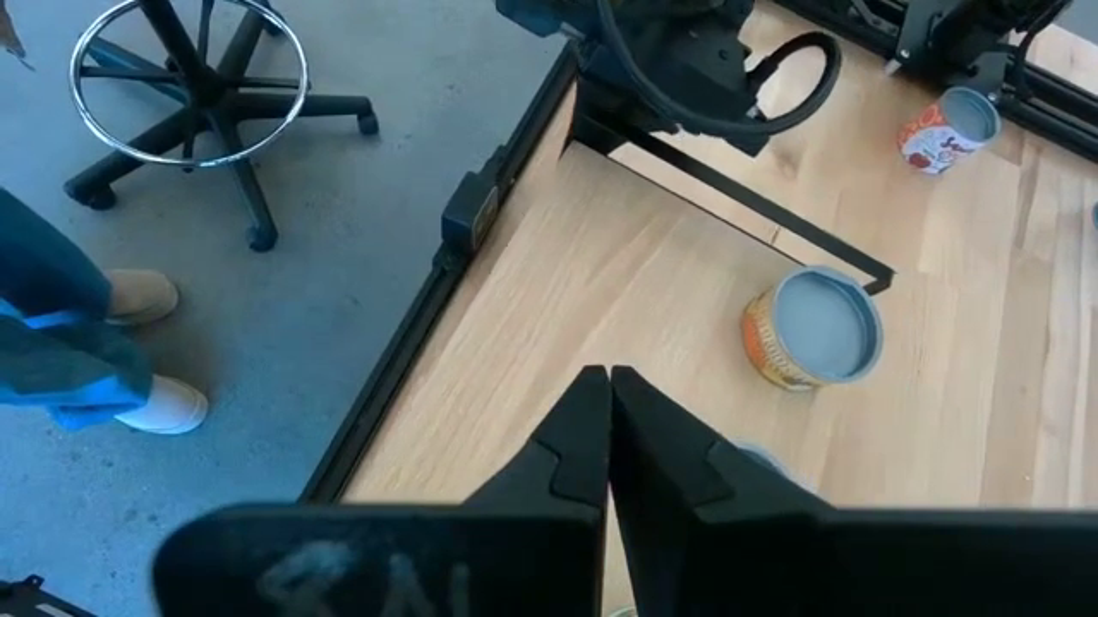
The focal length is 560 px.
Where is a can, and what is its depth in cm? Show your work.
Pixel: (954, 127)
Endpoints: (928, 108), (968, 153)
Size in the image = sqrt((968 - 928)^2 + (153 - 108)^2) = 60 px
Actual size ≈ 5.9 cm
Depth = focal length * actual size / size in the image = 560 * 5.9 / 60 = 55.1 cm
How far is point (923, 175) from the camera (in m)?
0.581
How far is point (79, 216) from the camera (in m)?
1.114
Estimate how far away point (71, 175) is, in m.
1.135
